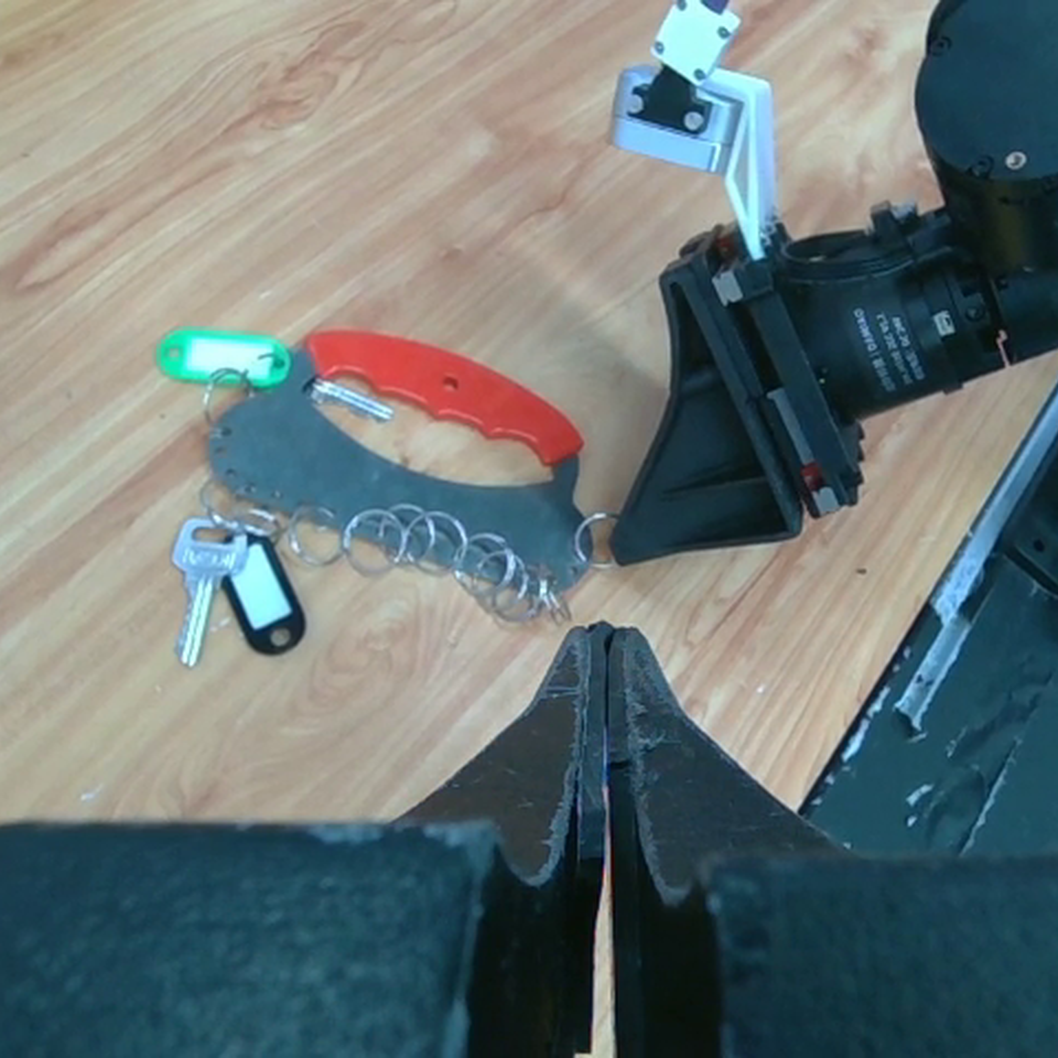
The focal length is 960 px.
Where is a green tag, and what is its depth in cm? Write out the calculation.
Location: (197, 353)
Edge pixels: (159, 352), (289, 364)
Size in pixels = √((289 − 159)² + (364 − 352)²) = 131 px
Real size ≈ 4.8 cm
Depth = focal length × real size / size in pixels = 960 × 4.8 / 131 = 35.2 cm
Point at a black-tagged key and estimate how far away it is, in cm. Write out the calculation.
Location: (263, 596)
Edge pixels: (246, 561), (285, 650)
Size in pixels = √((285 − 246)² + (650 − 561)²) = 97 px
Real size ≈ 3.5 cm
Depth = focal length × real size / size in pixels = 960 × 3.5 / 97 = 34.6 cm
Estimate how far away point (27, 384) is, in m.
0.34
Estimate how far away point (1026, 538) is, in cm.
44.8
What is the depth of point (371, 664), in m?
0.34
